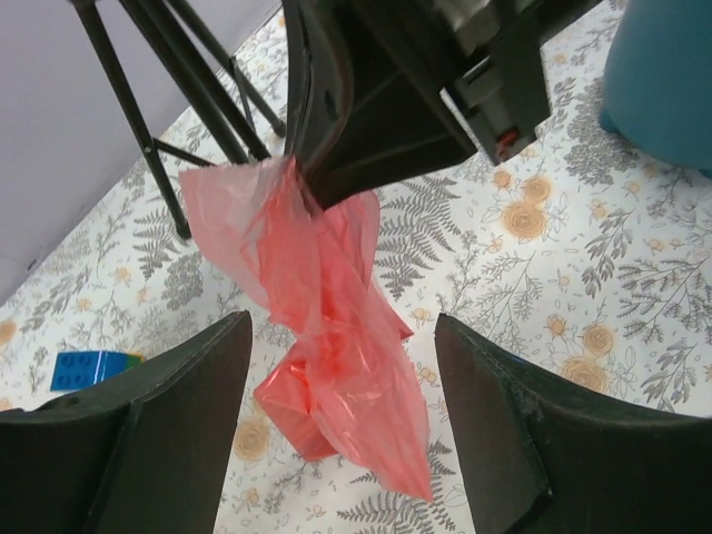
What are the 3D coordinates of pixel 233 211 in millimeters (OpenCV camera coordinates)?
(-45, -23, 170)

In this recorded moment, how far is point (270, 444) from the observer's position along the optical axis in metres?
0.432

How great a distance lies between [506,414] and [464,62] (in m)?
0.083

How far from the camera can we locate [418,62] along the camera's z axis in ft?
0.355

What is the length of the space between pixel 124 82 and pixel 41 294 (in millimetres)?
346

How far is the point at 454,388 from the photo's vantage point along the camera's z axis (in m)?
0.125

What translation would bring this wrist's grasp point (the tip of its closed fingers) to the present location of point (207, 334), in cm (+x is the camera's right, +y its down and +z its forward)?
(-3.7, -0.1, -3.1)

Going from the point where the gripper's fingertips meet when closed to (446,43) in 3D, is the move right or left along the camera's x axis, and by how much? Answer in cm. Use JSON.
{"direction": "right", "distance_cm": 2.5}

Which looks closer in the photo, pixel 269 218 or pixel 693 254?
pixel 269 218

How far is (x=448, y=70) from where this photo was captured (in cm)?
11.0

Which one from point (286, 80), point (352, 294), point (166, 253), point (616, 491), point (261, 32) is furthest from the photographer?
point (261, 32)

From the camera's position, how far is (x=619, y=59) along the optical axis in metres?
0.424

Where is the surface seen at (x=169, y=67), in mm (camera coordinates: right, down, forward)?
(-134, -154, 326)

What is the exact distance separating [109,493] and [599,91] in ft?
2.004

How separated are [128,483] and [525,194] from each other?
1.604ft

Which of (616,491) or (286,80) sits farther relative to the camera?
(286,80)

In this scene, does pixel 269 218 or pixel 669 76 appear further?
pixel 669 76

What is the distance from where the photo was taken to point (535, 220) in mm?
469

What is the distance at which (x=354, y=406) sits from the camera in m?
0.198

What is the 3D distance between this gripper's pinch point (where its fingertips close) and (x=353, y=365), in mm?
52

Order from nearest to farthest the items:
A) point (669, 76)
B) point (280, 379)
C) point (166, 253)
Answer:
point (280, 379) → point (669, 76) → point (166, 253)

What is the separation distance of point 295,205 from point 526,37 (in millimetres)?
94

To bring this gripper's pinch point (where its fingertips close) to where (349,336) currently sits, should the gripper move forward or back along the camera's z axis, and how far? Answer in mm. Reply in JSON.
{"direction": "forward", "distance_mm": 43}

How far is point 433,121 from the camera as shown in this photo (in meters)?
0.141

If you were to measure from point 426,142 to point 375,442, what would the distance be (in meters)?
0.133

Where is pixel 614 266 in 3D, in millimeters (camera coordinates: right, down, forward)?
(271, -5, 438)

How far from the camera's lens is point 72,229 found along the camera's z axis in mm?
570
